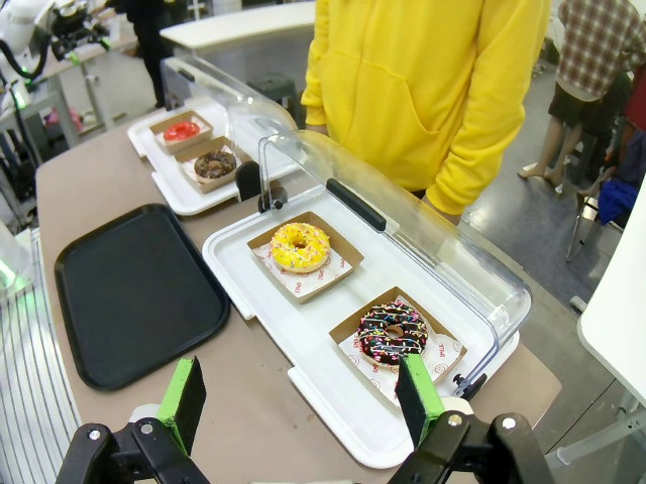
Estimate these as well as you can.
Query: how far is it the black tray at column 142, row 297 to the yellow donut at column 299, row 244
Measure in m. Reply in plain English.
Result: The distance of the black tray at column 142, row 297 from the yellow donut at column 299, row 244 is about 0.282 m.
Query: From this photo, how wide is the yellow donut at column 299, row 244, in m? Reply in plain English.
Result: The yellow donut at column 299, row 244 is roughly 0.093 m across.
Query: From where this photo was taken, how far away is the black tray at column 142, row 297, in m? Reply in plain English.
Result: Looking through the camera, the black tray at column 142, row 297 is about 0.574 m away.
